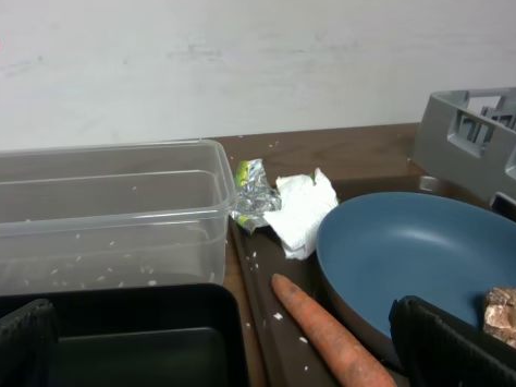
- the brown food scrap at pixel (514, 319) offset left or right of the fingertips: right 0.217 meters
- gripper translation to the carrot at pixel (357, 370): right 0.084 meters, down 0.128 meters, forward 0.080 meters
- remaining stroke from fingertips to the brown food scrap at pixel (514, 319): 0.123 meters
